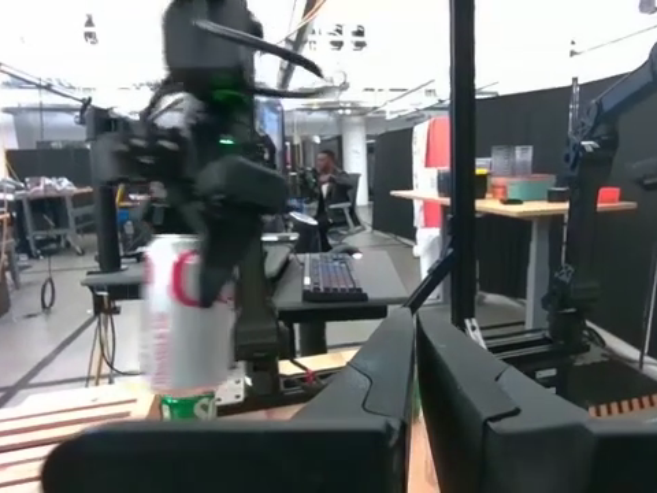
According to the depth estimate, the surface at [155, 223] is 0.4 m from the camera.
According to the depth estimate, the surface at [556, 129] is 2.9 m from the camera.
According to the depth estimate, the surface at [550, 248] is 2.4 m from the camera.
